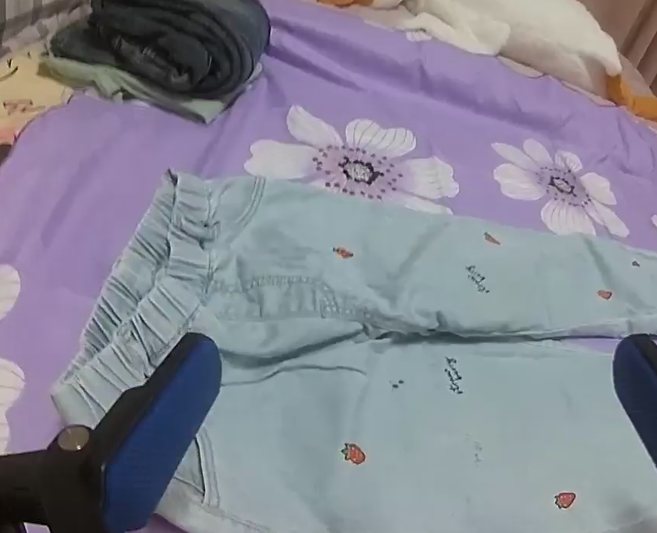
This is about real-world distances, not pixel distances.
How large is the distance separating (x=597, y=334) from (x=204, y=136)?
0.437 metres

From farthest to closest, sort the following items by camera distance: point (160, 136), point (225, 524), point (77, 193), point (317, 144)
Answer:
1. point (317, 144)
2. point (160, 136)
3. point (77, 193)
4. point (225, 524)

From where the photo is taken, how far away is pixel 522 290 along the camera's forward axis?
0.373 m

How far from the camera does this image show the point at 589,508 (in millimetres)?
260

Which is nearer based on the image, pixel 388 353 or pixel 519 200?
pixel 388 353

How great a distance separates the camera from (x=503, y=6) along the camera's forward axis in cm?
77.3

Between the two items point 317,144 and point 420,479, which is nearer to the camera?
point 420,479

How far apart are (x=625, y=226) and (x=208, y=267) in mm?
564

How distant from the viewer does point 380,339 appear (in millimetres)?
326

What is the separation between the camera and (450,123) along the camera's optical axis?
0.640 metres

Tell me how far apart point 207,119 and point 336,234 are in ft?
0.668

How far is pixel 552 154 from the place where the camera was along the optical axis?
680 mm

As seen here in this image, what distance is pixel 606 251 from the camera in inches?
18.99

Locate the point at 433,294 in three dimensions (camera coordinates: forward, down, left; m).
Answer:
(0.340, 0.021, -0.076)

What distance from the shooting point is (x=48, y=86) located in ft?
1.446

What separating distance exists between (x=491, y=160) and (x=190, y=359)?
58.3 centimetres

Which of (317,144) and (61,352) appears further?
(317,144)

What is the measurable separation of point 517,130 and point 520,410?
521 mm

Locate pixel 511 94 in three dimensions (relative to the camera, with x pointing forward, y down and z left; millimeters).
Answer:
(683, -276, -291)

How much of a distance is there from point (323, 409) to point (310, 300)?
0.072 meters

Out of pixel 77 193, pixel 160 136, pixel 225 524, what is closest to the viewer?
pixel 225 524

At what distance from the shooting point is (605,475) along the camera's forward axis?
0.920ft

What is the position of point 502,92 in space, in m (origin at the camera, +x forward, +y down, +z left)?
(0.679, -0.277, -0.274)
